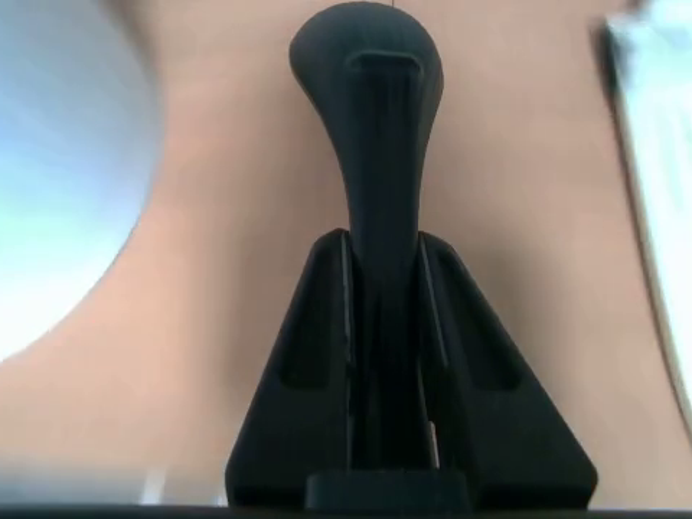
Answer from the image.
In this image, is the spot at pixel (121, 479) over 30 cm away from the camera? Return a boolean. False
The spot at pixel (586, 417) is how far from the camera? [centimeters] 16.5 cm
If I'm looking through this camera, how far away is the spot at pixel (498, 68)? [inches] 8.9 in
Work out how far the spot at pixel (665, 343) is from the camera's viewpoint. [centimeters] 16.8 cm
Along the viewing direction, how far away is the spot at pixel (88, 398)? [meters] 0.190 m
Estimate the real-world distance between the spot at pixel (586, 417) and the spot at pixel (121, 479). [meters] 0.175 m
